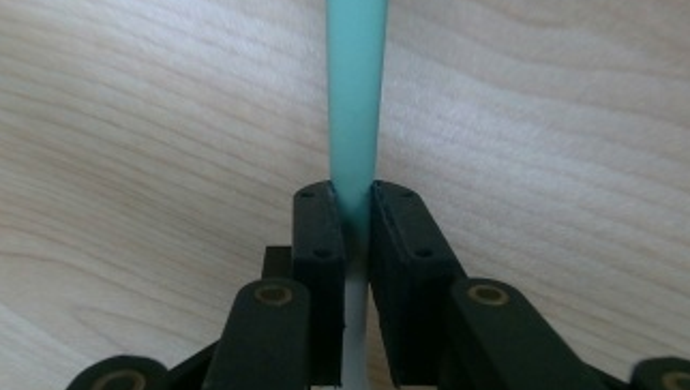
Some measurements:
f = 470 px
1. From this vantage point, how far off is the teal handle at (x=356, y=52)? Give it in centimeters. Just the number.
8.1
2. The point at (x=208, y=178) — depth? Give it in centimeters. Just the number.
13.3
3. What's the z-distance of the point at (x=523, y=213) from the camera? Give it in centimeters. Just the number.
13.4
